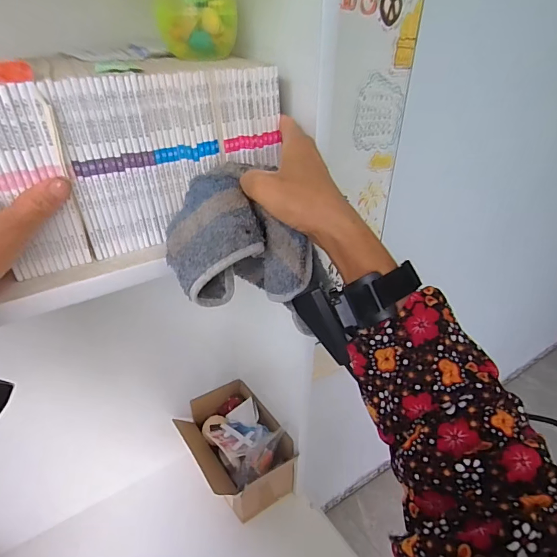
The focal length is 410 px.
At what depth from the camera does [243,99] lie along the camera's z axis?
0.376 metres

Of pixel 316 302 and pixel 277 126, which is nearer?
pixel 316 302

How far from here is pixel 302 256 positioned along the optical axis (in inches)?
13.94

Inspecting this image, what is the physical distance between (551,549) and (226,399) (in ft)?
2.114

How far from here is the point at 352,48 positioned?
2.188 ft

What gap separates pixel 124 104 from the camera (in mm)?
325

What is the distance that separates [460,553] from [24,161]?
37.8 centimetres

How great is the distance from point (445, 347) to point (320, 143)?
235mm

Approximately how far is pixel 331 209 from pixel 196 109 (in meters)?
0.149

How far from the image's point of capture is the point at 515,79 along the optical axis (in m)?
1.861

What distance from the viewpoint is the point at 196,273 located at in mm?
320

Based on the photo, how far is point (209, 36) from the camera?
0.397 m

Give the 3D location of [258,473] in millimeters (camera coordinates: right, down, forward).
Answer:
(-32, 317, 635)

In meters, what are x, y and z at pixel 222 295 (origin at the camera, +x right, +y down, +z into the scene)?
(-0.047, 0.016, 0.349)

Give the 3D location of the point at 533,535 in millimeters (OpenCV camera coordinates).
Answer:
(133, 134, 201)

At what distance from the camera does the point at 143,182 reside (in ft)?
1.175

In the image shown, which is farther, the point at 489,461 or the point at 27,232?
the point at 27,232

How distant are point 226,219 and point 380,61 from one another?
51.2 cm

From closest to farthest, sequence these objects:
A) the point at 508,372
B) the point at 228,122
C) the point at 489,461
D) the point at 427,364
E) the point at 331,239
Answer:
1. the point at 489,461
2. the point at 427,364
3. the point at 331,239
4. the point at 228,122
5. the point at 508,372

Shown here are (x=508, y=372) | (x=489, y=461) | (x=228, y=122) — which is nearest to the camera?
(x=489, y=461)

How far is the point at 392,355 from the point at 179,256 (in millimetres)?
183

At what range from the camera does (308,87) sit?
0.389 meters

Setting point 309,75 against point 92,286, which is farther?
point 309,75
